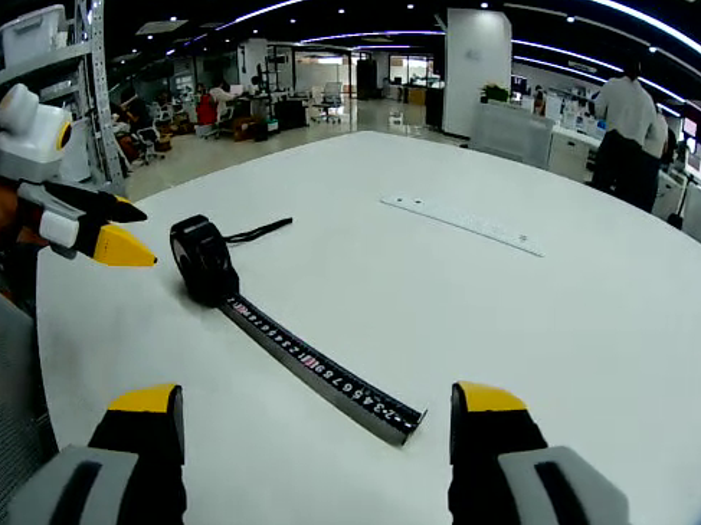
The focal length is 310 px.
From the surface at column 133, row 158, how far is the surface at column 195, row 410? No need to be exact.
Roughly 455 cm.
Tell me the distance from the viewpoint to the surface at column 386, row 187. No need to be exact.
I'd say 61 cm.
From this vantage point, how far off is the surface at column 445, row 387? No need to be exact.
About 23 cm from the camera.
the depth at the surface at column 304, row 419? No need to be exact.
I'd say 21 cm.
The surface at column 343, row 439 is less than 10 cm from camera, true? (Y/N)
N
